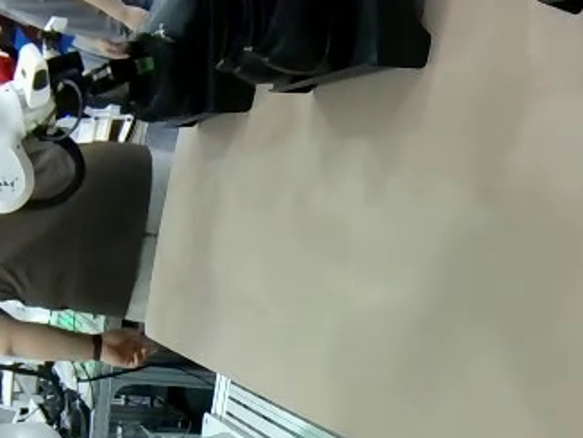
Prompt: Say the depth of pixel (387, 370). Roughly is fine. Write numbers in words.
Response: six hundred three millimetres

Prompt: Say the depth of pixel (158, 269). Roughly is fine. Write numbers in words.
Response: one thousand two hundred twenty-two millimetres

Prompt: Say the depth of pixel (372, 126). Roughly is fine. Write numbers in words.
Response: seven hundred eight millimetres

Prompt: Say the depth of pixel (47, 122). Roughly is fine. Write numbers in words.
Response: nine hundred thirteen millimetres

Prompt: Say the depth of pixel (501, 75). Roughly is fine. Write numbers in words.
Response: five hundred fifty-four millimetres

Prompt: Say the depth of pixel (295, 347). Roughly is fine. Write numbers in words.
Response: seven hundred forty-seven millimetres

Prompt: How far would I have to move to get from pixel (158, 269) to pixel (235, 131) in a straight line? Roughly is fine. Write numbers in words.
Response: three hundred forty-six millimetres

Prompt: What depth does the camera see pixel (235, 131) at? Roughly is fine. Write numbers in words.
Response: one thousand twenty-six millimetres

